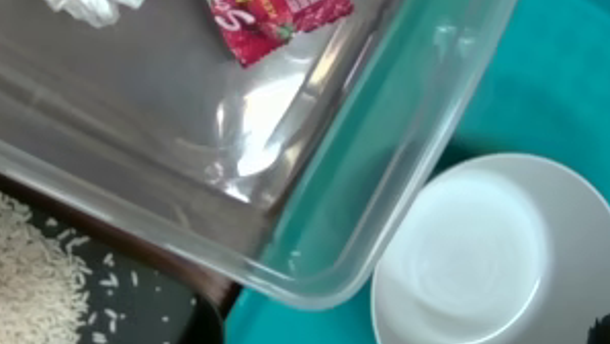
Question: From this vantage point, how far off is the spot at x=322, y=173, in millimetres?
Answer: 310

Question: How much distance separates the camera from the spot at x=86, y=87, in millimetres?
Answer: 294

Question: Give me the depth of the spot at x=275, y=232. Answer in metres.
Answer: 0.318

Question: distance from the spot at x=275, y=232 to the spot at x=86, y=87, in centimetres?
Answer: 11.0

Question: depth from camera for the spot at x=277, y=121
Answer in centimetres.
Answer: 31.5

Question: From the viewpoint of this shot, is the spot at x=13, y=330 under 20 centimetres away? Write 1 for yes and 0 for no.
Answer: 0

